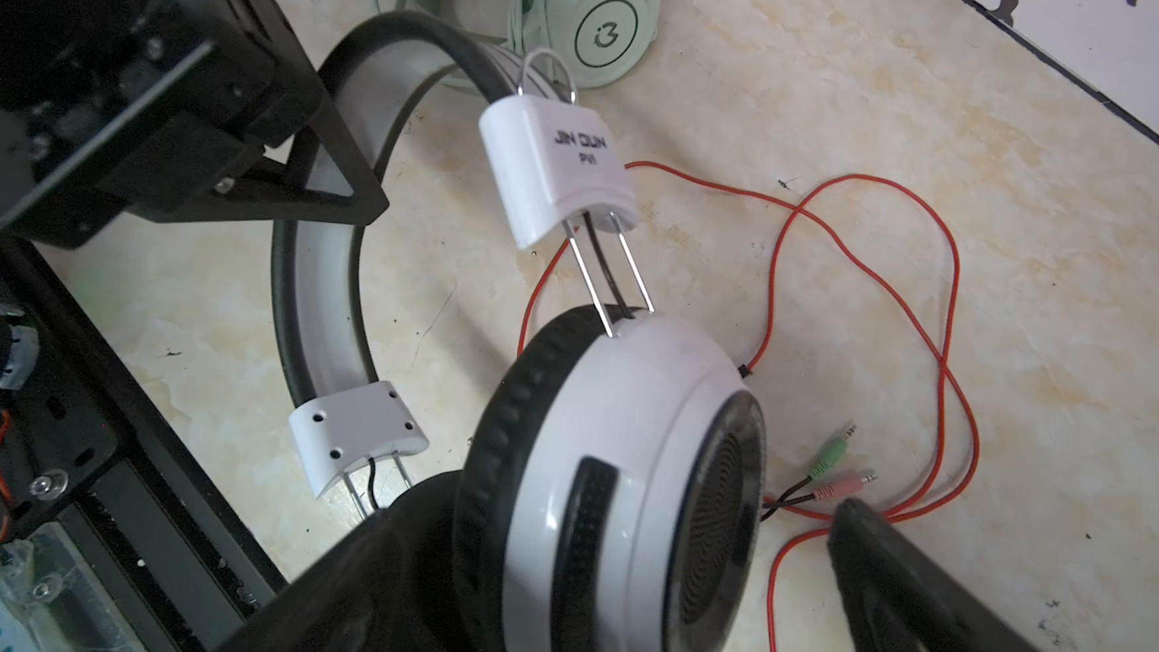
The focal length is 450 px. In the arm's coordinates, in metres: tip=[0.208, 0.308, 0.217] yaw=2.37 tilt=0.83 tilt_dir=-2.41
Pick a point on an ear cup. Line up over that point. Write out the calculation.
Ear cup: pixel (522, 401)
Going straight down, the gripper lands at: (611, 526)
Gap right in the image ≈ -0.020 m
Gap up in the image ≈ 0.024 m
Image right, in the arm's axes = (cos(yaw), sin(yaw)) = (cos(2.37), sin(2.37)) = (-0.717, 0.697)
Image up, in the arm's axes = (-sin(yaw), cos(yaw)) = (-0.697, -0.717)
Move = gap right * image right + gap up * image up = -0.020 * (-0.717, 0.697) + 0.024 * (-0.697, -0.717) = (-0.002, -0.031) m
Goal = tip + move = (0.208, 0.308) + (-0.002, -0.031) = (0.206, 0.277) m
Length of the move = sqrt((-0.002)^2 + (-0.031)^2) = 0.031 m
Lined up already (within 0.02 m)? 0.031 >= 0.02, so no
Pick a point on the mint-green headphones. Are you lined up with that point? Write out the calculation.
Mint-green headphones: pixel (593, 12)
Going straight down, the gripper lands at: (611, 526)
Gap right in the image ≈ -0.004 m
Gap up in the image ≈ 0.275 m
Image right, in the arm's axes = (cos(yaw), sin(yaw)) = (cos(2.37), sin(2.37)) = (-0.717, 0.697)
Image up, in the arm's axes = (-sin(yaw), cos(yaw)) = (-0.697, -0.717)
Move = gap right * image right + gap up * image up = -0.004 * (-0.717, 0.697) + 0.275 * (-0.697, -0.717) = (-0.189, -0.200) m
Goal = tip + move = (0.208, 0.308) + (-0.189, -0.200) = (0.019, 0.108) m
Length of the move = sqrt((-0.189)^2 + (-0.200)^2) = 0.275 m
Lined up (within 0.02 m)? 0.275 >= 0.02, so no
